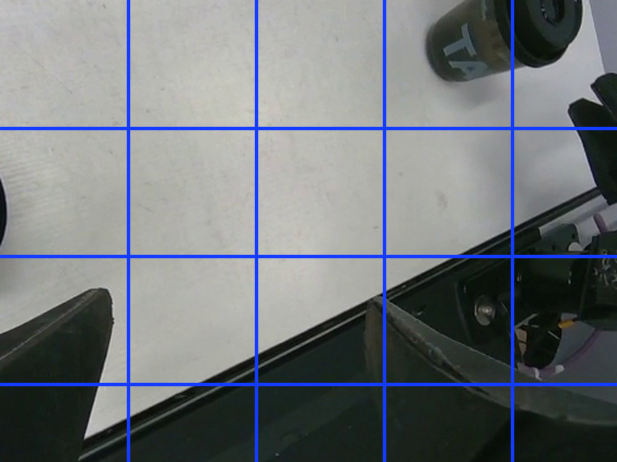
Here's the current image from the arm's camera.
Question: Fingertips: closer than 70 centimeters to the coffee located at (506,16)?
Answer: Yes.

